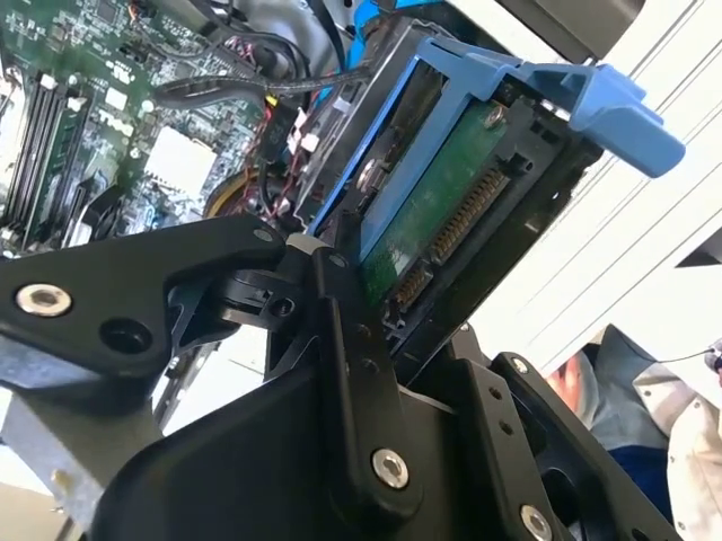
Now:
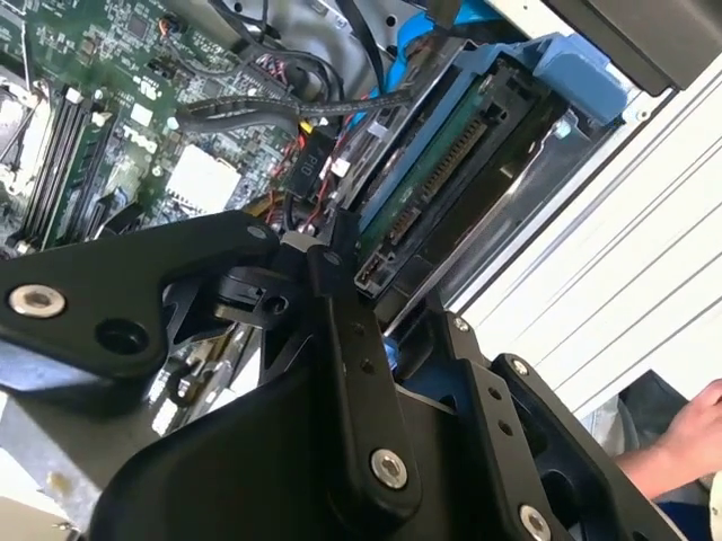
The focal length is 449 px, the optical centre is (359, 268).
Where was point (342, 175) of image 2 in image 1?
[312, 150]
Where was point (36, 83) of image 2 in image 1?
[9, 71]
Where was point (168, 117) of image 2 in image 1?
[142, 101]
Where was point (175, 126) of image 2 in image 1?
[150, 109]
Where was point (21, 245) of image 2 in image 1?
[5, 231]
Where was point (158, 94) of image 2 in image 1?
[131, 78]
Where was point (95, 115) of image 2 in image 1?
[70, 100]
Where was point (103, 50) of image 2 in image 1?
[74, 35]
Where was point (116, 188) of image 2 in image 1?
[96, 172]
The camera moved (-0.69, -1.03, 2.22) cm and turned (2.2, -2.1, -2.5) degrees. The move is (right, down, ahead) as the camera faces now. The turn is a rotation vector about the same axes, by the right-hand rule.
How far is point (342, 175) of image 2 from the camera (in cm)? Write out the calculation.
In image 1: (312, 150)
Lens distortion: small
Corrected for the turn = (312, 150) rotated by (-2.2, 2.1, 2.5) degrees = (334, 167)
Shift in x = 334 − 342 = -8 px, too small to triangulate
Depth ≈ 28.5 cm
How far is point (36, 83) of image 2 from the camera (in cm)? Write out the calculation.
In image 1: (9, 71)
Lens distortion: small
Corrected for the turn = (9, 71) rotated by (-2.2, 2.1, 2.5) degrees = (48, 82)
Shift in x = 48 − 36 = 12 px
Pixels from centre = 48 − 359 = -311 px
Depth = (focal length × move right − pixels from centre × move ahead) ÷ shift = (449 × (-0.69) − (-311) × 2.22) ÷ 12 = (-309.81 − (-690.42)) ÷ 12 = 380.61 ÷ 12 = 31.7 cm
